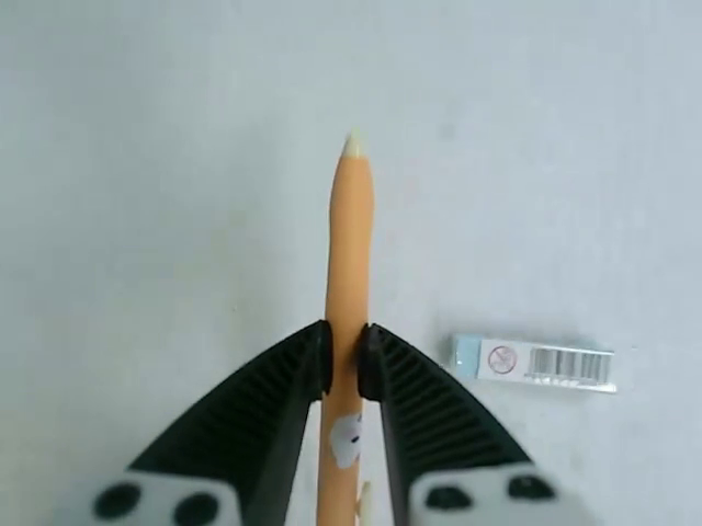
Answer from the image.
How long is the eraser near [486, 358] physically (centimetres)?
5.6 cm

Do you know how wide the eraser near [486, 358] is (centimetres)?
1.4 cm

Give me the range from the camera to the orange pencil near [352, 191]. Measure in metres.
0.134 m

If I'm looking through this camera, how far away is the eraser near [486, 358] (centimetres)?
17.8 cm

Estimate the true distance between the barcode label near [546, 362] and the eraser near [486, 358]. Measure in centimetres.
2.1 cm

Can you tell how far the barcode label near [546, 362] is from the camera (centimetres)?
17.7 cm

